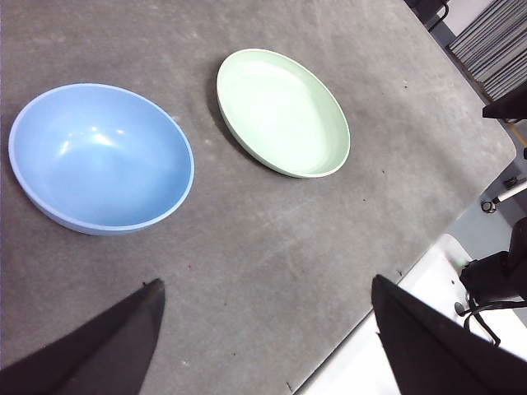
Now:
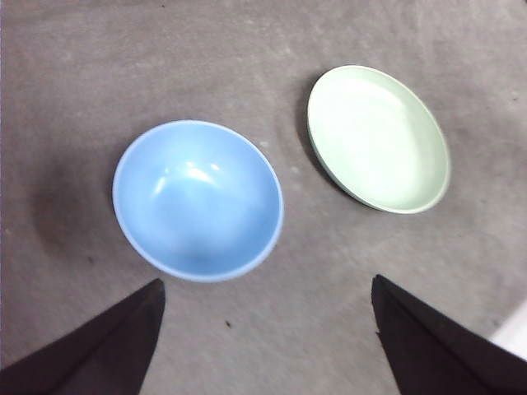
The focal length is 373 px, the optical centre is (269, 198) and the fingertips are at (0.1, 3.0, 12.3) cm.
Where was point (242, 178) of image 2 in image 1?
[152, 143]
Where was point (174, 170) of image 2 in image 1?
[80, 136]
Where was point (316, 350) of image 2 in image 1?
[236, 303]
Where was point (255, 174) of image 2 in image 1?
[166, 138]
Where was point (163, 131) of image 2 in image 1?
[63, 92]
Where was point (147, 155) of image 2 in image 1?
[47, 117]
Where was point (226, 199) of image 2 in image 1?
[137, 165]
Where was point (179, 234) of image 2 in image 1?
[86, 197]
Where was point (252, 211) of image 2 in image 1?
[162, 174]
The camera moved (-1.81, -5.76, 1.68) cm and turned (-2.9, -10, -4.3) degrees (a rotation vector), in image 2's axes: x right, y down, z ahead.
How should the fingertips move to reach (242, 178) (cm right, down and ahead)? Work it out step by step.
Same point in image 1: (152, 143)
Lens distortion: small
With the camera's turn undone = (152, 143) rotated by (2.9, 10, 4.3) degrees = (225, 120)
Parallax in y = 120 - 178 = -58 px
Pixels from centre = 120 - 198 = -78 px
Depth = (focal length * move down - pixels from centre * move ahead) / parallax = (373 * (-5.76) - (-78) * 1.68) / (-58) = (-2148.48 - (-131.04)) / (-58) = -2017.44 / (-58) = 34.8 cm
Right of the camera = (x - centre x) * depth / focal length = (242 - 269) * 34.8 / 373 = -2.5 cm
Down from the camera = (y - centre y) * depth / focal length = (178 - 198) * 34.8 / 373 = -1.9 cm
From the fingertips = (right, down, depth) - fingertips = (-2.5, -1.9, 34.8) - (0.1, 3.0, 12.3) = (-2.6, -4.9, 22.5) cm
Between the fingers? no
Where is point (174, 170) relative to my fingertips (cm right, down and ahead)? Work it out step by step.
Same point in image 1: (80, 136)
Lens distortion: small
With the camera's turn undone = (80, 136) rotated by (2.9, 10, 4.3) degrees = (160, 110)
Parallax in y = 110 - 170 = -60 px
Pixels from centre = 110 - 198 = -88 px
Depth = (focal length * move down - pixels from centre * move ahead) / parallax = (373 * (-5.76) - (-88) * 1.68) / (-60) = (-2148.48 - (-147.84)) / (-60) = -2000.64 / (-60) = 33.3 cm
Right of the camera = (x - centre x) * depth / focal length = (174 - 269) * 33.3 / 373 = -8.5 cm
Down from the camera = (y - centre y) * depth / focal length = (170 - 198) * 33.3 / 373 = -2.5 cm
From the fingertips = (right, down, depth) - fingertips = (-8.5, -2.5, 33.3) - (0.1, 3.0, 12.3) = (-8.6, -5.5, 21.0) cm
Between the fingers? no
